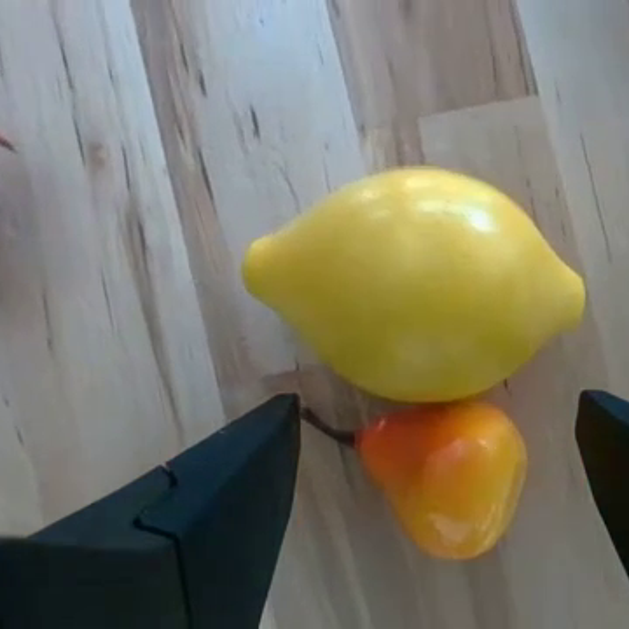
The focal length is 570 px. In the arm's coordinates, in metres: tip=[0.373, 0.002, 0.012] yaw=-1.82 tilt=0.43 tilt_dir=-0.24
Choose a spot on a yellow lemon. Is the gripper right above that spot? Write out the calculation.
Yellow lemon: at (413, 285)
Going straight down, the gripper lands at: (450, 411)
Offset right in the image ≈ -0.008 m
Offset up in the image ≈ 0.023 m
Image right, in the arm's axes = (cos(yaw), sin(yaw)) = (cos(-1.82), sin(-1.82)) = (-0.247, -0.969)
Image up, in the arm's axes = (-sin(yaw), cos(yaw)) = (0.969, -0.247)
Move = offset right × image right + offset up × image up = -0.008 × (-0.247, -0.969) + 0.023 × (0.969, -0.247) = (0.024, 0.002) m
Goal = tip + move = (0.373, 0.002) + (0.024, 0.002) = (0.397, 0.004) m
Length of the move = √(0.024² + 0.002²) = 0.024 m
Lined up (within 0.02 m)? 0.024 ≥ 0.02, so no
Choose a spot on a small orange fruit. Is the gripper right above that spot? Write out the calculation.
Small orange fruit: at (441, 472)
Going straight down, the gripper lands at: (450, 411)
Offset right in the image ≈ -0.002 m
Offset up in the image ≈ -0.012 m
Image right, in the arm's axes = (cos(yaw), sin(yaw)) = (cos(-1.82), sin(-1.82)) = (-0.247, -0.969)
Image up, in the arm's axes = (-sin(yaw), cos(yaw)) = (0.969, -0.247)
Move = offset right × image right + offset up × image up = -0.002 × (-0.247, -0.969) + (-0.012) × (0.969, -0.247) = (-0.011, 0.005) m
Goal = tip + move = (0.373, 0.002) + (-0.011, 0.005) = (0.362, 0.007) m
Length of the move = √((-0.011)² + 0.005²) = 0.012 m
Lined up (within 0.02 m)? 0.012 < 0.02, so yes
